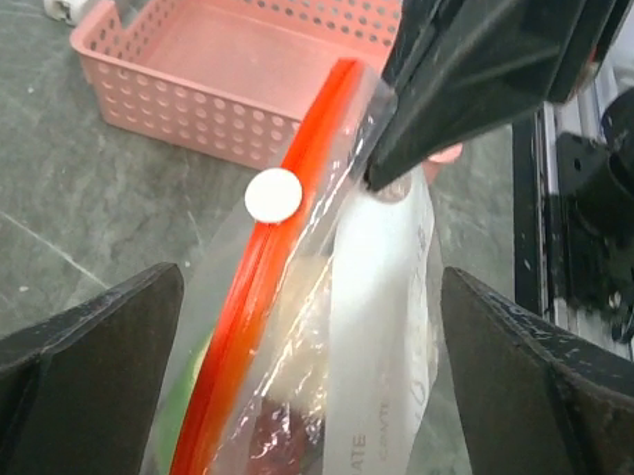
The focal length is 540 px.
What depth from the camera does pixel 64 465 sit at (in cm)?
9.0

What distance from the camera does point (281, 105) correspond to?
0.496m

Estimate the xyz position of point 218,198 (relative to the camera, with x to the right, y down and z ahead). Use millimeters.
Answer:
(-78, -31, 432)

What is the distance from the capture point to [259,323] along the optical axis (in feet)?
0.458

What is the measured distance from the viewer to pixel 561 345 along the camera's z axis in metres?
0.092

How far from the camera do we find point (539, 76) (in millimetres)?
180

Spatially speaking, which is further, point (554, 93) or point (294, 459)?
point (554, 93)

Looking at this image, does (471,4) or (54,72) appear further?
(54,72)

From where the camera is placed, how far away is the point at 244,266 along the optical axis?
0.142 meters

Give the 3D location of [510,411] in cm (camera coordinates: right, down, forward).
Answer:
(3.4, 3.1, 9.6)

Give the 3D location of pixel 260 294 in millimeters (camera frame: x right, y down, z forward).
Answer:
(-14, 14, 139)

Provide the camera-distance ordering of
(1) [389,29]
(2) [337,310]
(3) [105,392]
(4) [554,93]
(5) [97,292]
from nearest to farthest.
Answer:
(3) [105,392]
(2) [337,310]
(4) [554,93]
(5) [97,292]
(1) [389,29]

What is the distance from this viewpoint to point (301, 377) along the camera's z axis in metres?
0.143

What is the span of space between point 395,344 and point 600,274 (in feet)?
1.166

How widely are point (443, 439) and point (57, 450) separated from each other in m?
0.314

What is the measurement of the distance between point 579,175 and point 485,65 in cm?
38.9

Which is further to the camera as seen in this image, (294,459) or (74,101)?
(74,101)

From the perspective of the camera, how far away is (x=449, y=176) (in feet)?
1.594

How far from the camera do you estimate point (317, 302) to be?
0.471 feet

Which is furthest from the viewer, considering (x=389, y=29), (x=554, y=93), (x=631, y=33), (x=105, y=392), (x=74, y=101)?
(x=631, y=33)

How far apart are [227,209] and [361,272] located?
291 mm

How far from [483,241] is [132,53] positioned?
13.41 inches

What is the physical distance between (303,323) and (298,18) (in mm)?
468
